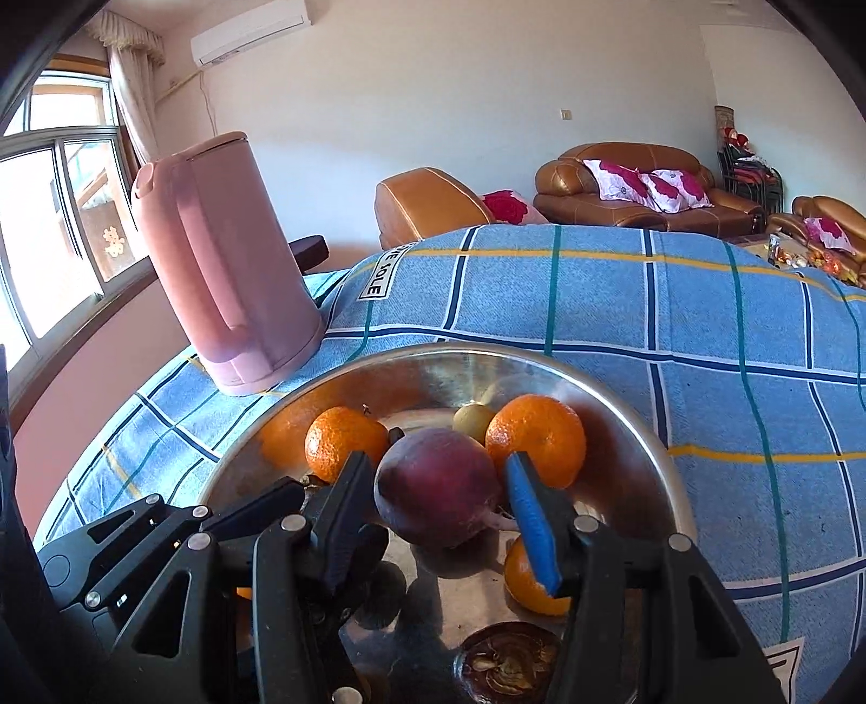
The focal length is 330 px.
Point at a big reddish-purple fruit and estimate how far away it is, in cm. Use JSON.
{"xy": [437, 490], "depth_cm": 11.4}
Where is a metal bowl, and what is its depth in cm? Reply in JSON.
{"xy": [629, 482], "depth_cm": 12.0}
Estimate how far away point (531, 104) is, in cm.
181.2
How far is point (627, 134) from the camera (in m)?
2.002
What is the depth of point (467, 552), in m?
0.136
